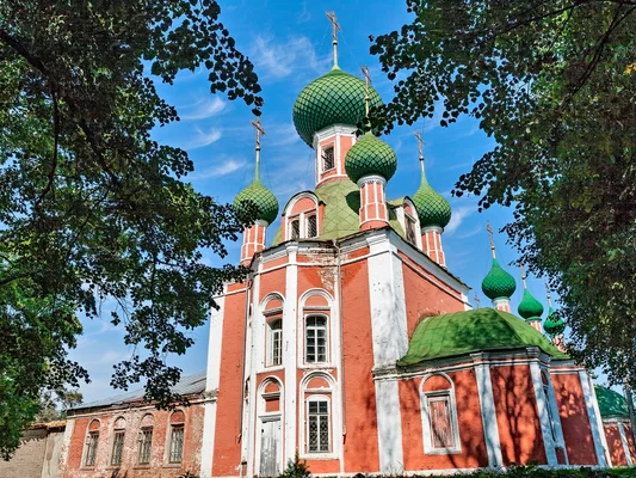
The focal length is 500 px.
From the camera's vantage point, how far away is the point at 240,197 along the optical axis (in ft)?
63.9

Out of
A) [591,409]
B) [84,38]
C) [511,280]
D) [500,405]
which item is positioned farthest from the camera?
[511,280]

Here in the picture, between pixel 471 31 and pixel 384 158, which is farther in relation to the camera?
pixel 384 158

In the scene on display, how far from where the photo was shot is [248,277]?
17.2 meters

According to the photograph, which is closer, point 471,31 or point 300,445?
point 471,31

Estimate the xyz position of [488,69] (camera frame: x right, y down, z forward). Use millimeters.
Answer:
(1875, -1854, 5490)

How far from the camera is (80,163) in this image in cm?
635

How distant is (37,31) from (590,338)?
459 inches

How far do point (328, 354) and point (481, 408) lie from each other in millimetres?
4499

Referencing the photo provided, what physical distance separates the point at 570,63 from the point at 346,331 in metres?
10.6

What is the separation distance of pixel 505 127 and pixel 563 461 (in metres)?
9.78

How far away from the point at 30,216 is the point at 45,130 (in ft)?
7.31

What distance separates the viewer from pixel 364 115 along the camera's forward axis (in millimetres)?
19601

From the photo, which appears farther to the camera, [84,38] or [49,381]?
[49,381]

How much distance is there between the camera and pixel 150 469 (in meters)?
18.3

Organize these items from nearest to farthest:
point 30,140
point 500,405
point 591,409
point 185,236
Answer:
point 185,236 → point 30,140 → point 500,405 → point 591,409

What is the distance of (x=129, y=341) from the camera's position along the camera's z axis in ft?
26.1

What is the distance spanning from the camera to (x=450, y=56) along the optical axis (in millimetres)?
5174

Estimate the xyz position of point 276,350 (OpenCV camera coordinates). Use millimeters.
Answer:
(-1262, 3387, 15334)

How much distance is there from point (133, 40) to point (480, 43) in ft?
11.2

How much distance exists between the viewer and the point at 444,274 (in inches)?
713

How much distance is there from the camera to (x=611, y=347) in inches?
447

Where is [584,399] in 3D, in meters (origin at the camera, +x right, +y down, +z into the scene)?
(7.80, 4.70, 14.57)
